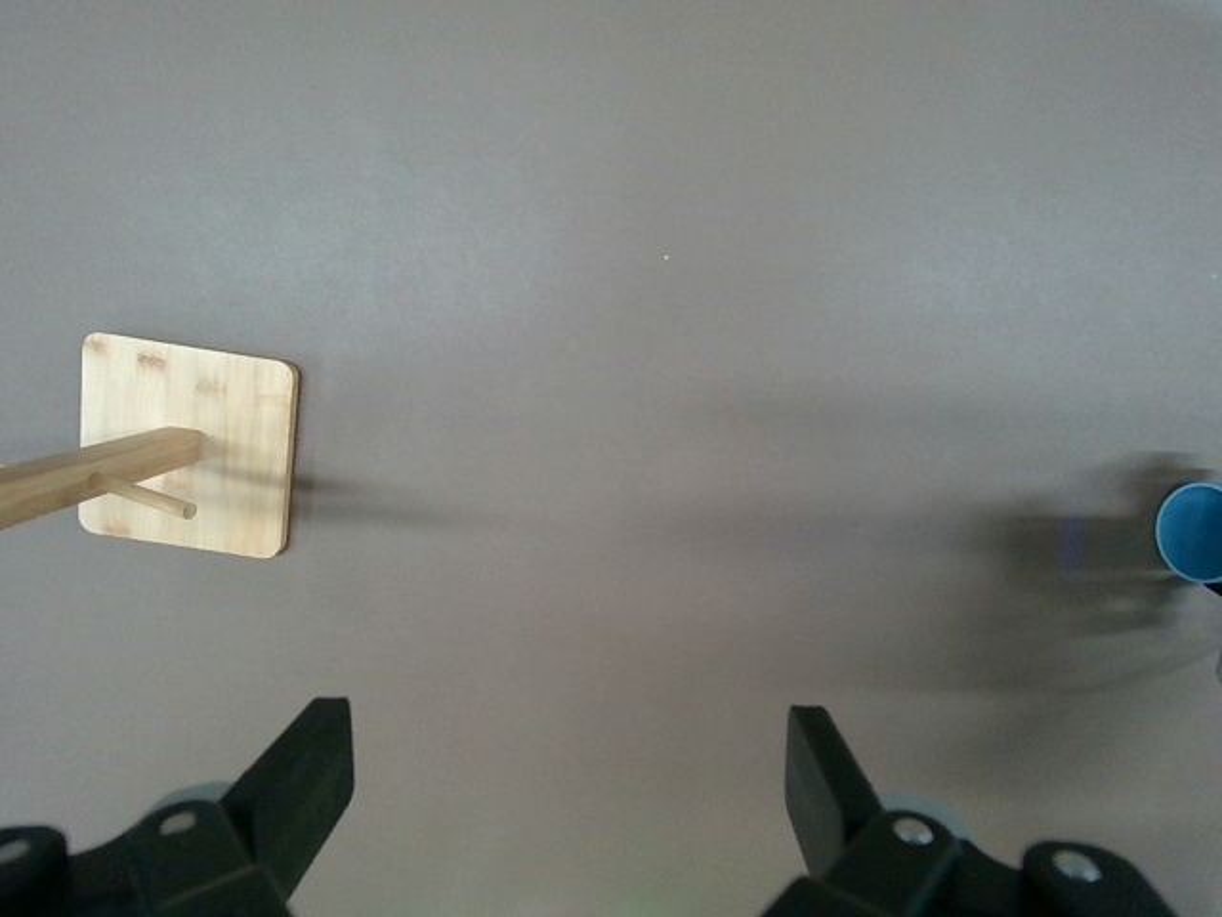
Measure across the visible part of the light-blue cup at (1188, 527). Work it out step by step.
Physical size: about 7.5 cm
Opposite edges: (1188, 484), (1188, 579)
Size in the image = 579 - 484 = 95 px
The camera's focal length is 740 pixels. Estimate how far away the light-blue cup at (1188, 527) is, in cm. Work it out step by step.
Distance = focal length * physical size / size in the image = 740 * 7.5 / 95 = 58.4 cm
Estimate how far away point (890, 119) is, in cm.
55.6
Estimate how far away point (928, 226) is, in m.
0.571
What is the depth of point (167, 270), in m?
0.564
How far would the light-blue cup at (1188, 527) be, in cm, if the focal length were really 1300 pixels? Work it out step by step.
Distance = focal length * physical size / size in the image = 1300 * 7.5 / 95 = 102.6 cm
